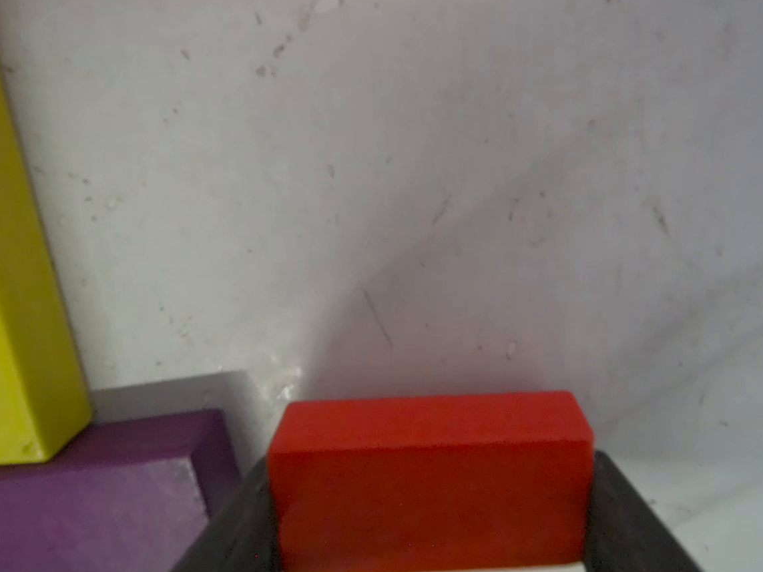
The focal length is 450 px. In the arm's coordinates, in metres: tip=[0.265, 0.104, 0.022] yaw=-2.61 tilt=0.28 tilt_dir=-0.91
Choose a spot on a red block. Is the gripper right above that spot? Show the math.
Red block: at (430, 450)
Where the gripper would land: (431, 480)
Gap right in the picture: about 0.000 m
Gap up in the picture: about 0.014 m
Picture right, in the arm's axes = (cos(yaw), sin(yaw)) = (cos(-2.61), sin(-2.61)) = (-0.862, -0.507)
Picture up, in the arm's axes = (-sin(yaw), cos(yaw)) = (0.507, -0.862)
Move = gap right * picture right + gap up * picture up = 0.000 * (-0.862, -0.507) + 0.014 * (0.507, -0.862) = (0.007, -0.012) m
Target = tip + move = (0.265, 0.104) + (0.007, -0.012) = (0.272, 0.092) m
Distance to move = sqrt(0.007^2 + (-0.012)^2) = 0.014 m
Lined up (within 0.02 m)? 0.014 < 0.02, so yes
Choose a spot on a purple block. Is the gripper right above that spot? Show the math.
Purple block: at (72, 505)
Where the gripper would land: (431, 480)
Gap right in the picture: about -0.075 m
Gap up in the picture: about -0.006 m
Picture right, in the arm's axes = (cos(yaw), sin(yaw)) = (cos(-2.61), sin(-2.61)) = (-0.862, -0.507)
Picture up, in the arm's axes = (-sin(yaw), cos(yaw)) = (0.507, -0.862)
Move = gap right * picture right + gap up * picture up = -0.075 * (-0.862, -0.507) + (-0.006) * (0.507, -0.862) = (0.062, 0.043) m
Target = tip + move = (0.265, 0.104) + (0.062, 0.043) = (0.327, 0.147) m
Distance to move = sqrt(0.062^2 + 0.043^2) = 0.075 m
Lined up (within 0.02 m)? 0.075 >= 0.02, so no
